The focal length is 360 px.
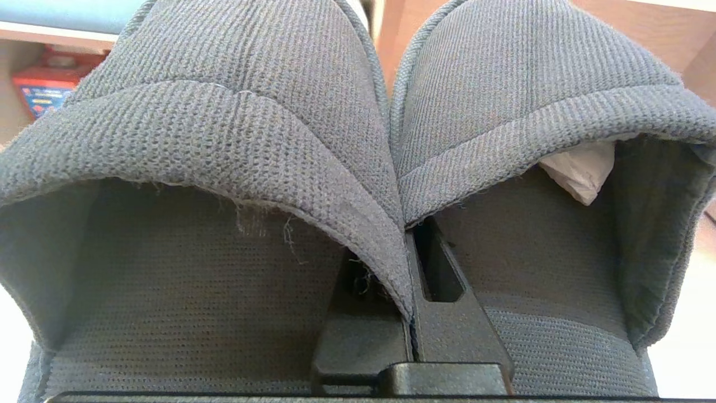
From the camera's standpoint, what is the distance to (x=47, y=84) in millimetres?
808
